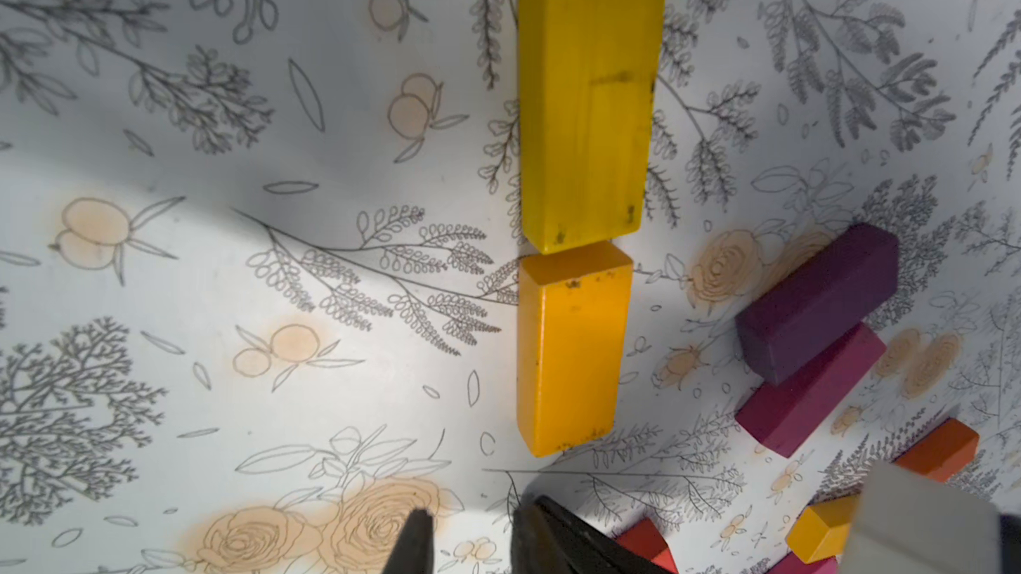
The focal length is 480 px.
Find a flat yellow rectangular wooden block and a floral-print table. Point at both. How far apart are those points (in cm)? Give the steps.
Flat yellow rectangular wooden block: pixel (584, 98), depth ~ 10.3 cm
Floral-print table: pixel (76, 279), depth ~ 9.7 cm
Difference in the image plane ~ 11.2 cm
Depth difference = 10.3 - 9.7 = 0.6 cm
Distance = sqrt(difference in the image plane**2 + depth difference**2) = sqrt(11.2**2 + 0.6**2) = 11.2 cm
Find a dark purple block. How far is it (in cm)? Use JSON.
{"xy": [817, 311], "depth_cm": 16.8}
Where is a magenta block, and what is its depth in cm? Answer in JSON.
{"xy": [808, 400], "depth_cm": 19.1}
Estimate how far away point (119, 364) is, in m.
0.107
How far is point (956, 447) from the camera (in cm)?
28.0
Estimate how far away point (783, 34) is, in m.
0.131
